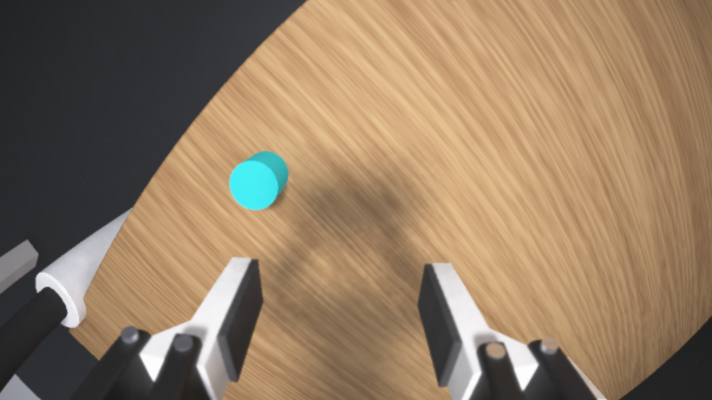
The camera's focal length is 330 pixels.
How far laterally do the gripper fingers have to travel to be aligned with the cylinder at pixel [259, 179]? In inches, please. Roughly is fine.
Left: 2 inches
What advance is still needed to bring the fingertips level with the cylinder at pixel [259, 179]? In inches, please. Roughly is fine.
5 inches
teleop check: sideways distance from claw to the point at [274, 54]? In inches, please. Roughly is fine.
Left: 2 inches
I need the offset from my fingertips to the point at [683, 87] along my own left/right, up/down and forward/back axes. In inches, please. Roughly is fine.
Right: 14 inches, up: 4 inches and forward: 5 inches
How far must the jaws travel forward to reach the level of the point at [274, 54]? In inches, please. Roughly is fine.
6 inches
